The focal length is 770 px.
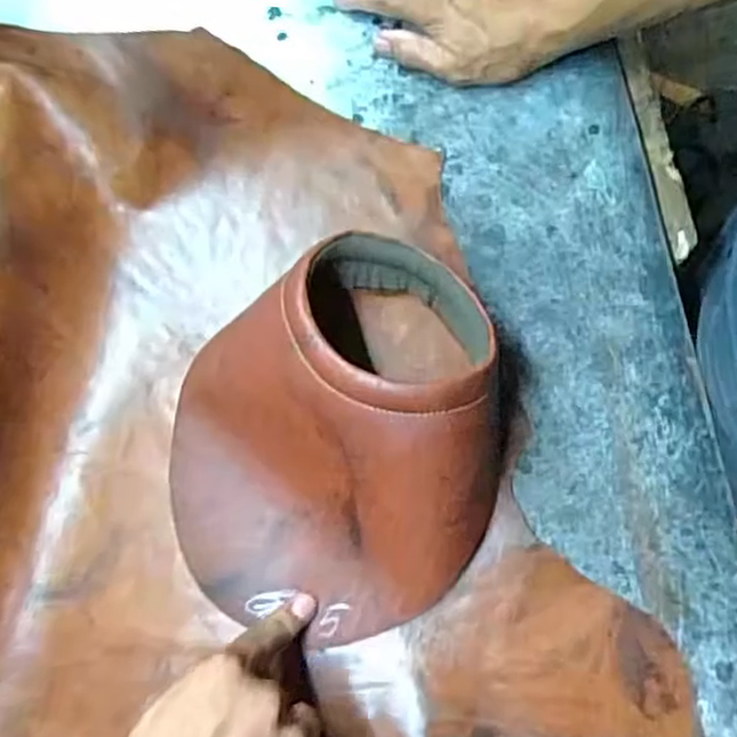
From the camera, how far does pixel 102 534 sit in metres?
0.469

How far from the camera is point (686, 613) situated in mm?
421

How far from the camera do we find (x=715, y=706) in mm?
407

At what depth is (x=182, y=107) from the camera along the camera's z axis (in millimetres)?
485

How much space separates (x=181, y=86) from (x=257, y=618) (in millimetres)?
319

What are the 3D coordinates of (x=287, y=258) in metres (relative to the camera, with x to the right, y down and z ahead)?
(-0.052, -0.072, 0.507)

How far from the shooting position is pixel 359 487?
1.386 feet

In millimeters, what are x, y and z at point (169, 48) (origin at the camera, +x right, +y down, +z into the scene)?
(-121, -196, 469)

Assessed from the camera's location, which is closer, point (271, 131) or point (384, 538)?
point (384, 538)

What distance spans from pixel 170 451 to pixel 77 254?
135 mm

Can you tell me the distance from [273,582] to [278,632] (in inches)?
1.33

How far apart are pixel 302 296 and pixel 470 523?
0.501 feet

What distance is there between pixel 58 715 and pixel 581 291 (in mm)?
380

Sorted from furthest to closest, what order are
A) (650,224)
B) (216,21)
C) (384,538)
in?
(216,21)
(650,224)
(384,538)

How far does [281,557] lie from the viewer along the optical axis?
449 millimetres

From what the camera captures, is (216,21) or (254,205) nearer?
(254,205)

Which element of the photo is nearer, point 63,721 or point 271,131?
point 63,721

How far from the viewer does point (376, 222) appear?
50.2 cm

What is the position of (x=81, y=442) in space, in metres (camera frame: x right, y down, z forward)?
(-0.170, 0.043, 0.482)

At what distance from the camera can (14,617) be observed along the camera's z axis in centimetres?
46.2

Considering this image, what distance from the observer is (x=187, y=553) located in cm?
45.9

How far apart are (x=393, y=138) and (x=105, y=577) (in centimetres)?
32.3

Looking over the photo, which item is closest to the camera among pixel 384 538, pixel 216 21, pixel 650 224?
pixel 384 538
